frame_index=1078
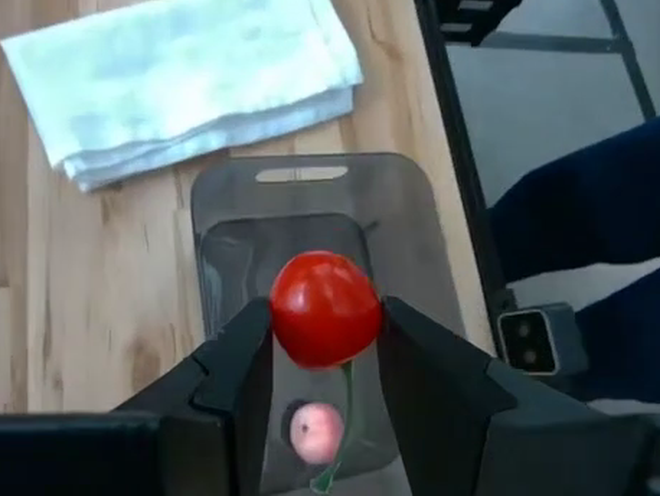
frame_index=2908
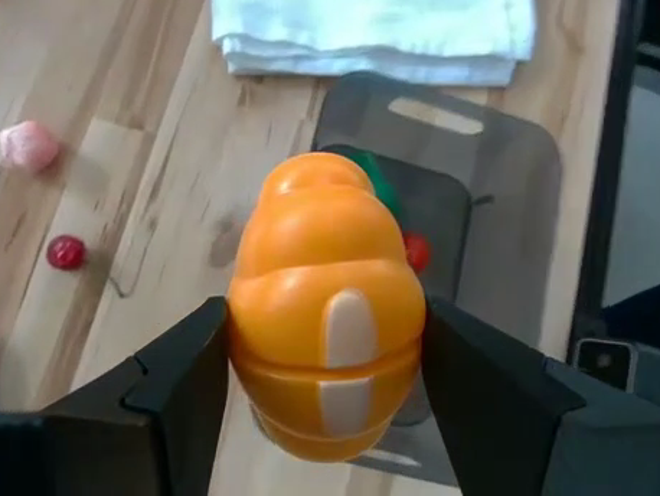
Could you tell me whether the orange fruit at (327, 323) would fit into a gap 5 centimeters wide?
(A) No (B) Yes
B
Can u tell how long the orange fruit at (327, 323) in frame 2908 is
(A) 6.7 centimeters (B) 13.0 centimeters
A
